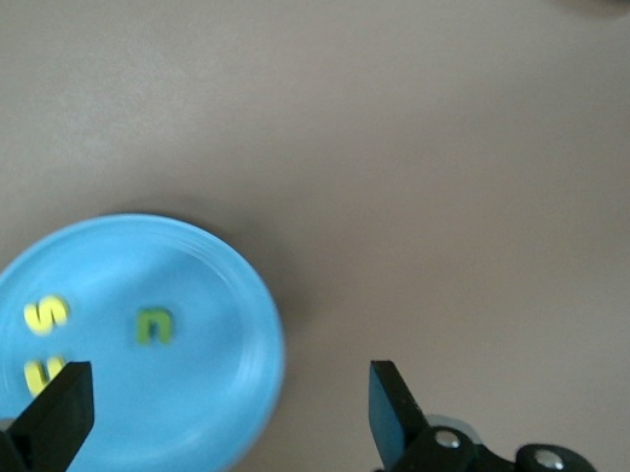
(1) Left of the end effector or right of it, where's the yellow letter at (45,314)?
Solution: Left.
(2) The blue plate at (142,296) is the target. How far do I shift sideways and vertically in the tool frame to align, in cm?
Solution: 7.1cm left; 2.0cm down.
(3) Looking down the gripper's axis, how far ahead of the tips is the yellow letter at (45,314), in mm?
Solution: 133mm.
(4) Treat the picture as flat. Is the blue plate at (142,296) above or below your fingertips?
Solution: Above.
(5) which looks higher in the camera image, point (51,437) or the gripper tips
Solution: The gripper tips.
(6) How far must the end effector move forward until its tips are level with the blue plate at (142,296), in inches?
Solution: 5.9in.
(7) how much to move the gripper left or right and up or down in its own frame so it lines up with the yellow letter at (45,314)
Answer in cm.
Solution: 13.0cm left; 2.8cm down.
